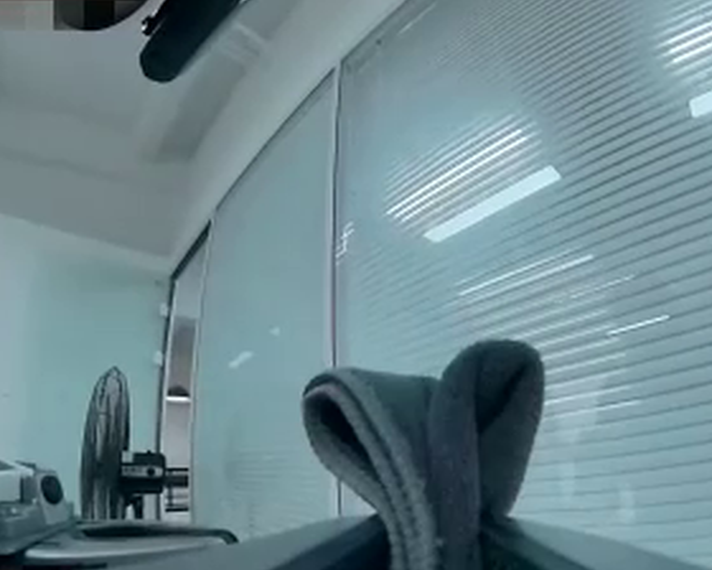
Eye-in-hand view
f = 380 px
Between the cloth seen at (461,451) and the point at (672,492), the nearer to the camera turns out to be the cloth seen at (461,451).
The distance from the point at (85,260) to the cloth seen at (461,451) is 2721mm.
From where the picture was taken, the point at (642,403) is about 363mm away.
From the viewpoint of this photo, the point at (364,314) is 820mm away.
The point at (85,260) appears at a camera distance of 2216mm.
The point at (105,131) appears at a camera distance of 2613mm.
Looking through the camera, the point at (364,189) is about 945mm away.
